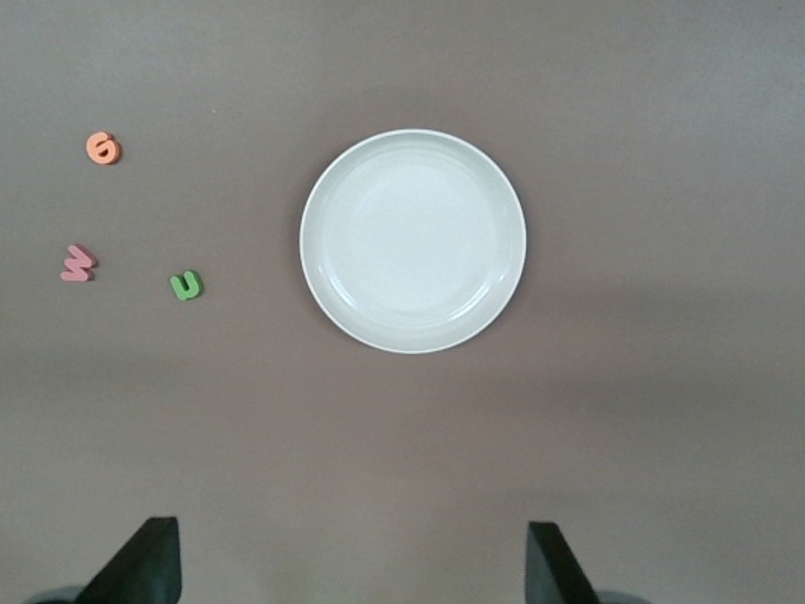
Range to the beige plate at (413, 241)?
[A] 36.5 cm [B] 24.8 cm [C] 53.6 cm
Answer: C
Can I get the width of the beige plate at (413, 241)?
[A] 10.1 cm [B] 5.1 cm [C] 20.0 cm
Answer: C
